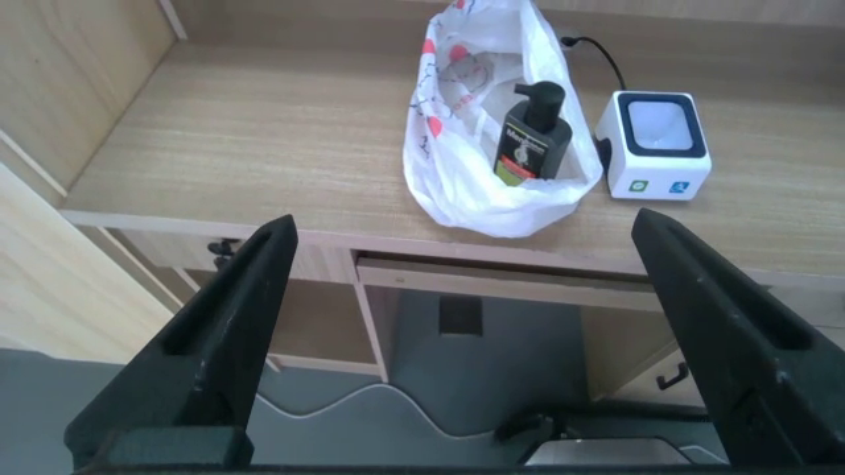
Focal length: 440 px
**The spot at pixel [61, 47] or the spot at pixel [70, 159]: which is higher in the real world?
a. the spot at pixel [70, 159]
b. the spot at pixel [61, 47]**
b

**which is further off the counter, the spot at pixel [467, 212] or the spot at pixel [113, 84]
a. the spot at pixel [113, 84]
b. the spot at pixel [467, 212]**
b

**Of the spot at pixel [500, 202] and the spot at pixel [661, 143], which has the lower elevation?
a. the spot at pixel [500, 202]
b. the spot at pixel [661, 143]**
b

